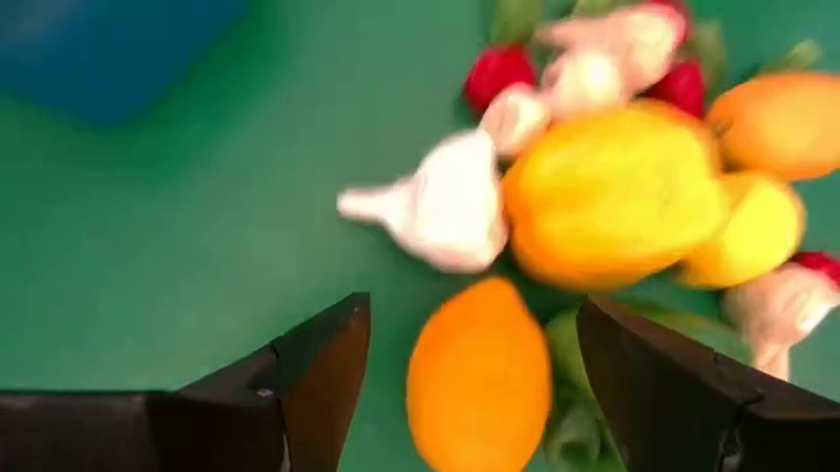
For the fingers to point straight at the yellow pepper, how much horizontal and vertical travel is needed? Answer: 5.8 centimeters to the right and 1.9 centimeters up should do it.
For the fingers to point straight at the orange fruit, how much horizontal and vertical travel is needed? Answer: 0.9 centimeters to the right and 3.7 centimeters down should do it.
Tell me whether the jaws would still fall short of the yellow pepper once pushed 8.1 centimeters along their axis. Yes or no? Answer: No.
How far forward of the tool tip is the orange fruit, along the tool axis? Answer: Something like 2.4 centimeters.
